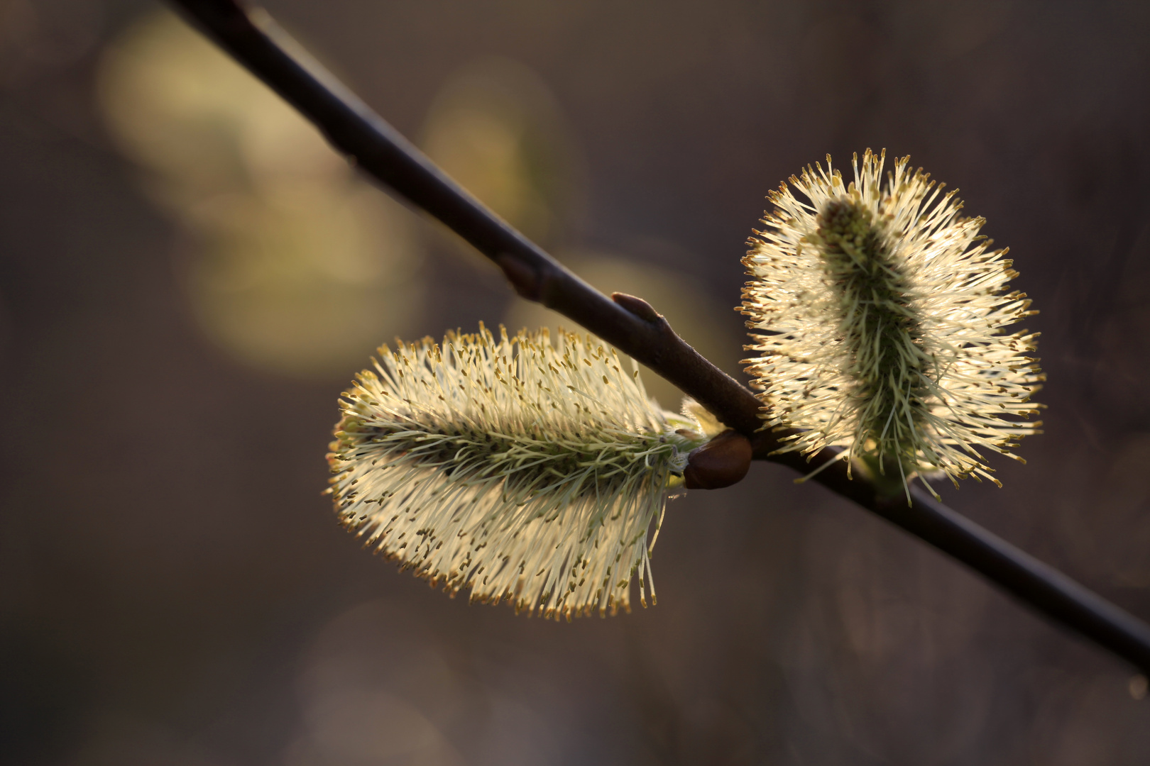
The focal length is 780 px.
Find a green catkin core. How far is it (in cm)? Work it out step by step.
Pixel: (877, 332)
Edges: (847, 198), (906, 467)
Size in the image = √((906 − 847)² + (467 − 198)²) = 275 px
Real size ≈ 2.3 cm
Depth = focal length × real size ÷ size in the image = 780 × 2.3 ÷ 275 = 6.5 cm
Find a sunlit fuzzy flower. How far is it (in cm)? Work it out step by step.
Pixel: (511, 467)
Edges: (338, 433), (666, 498)
Size in the image = √((666 − 338)² + (498 − 433)²) = 334 px
Real size ≈ 3.1 cm
Depth = focal length × real size ÷ size in the image = 780 × 3.1 ÷ 334 = 7.2 cm
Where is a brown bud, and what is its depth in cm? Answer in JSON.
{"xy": [719, 462], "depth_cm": 6.4}
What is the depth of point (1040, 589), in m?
0.079
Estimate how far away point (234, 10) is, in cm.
4.4
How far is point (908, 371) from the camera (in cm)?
6.7
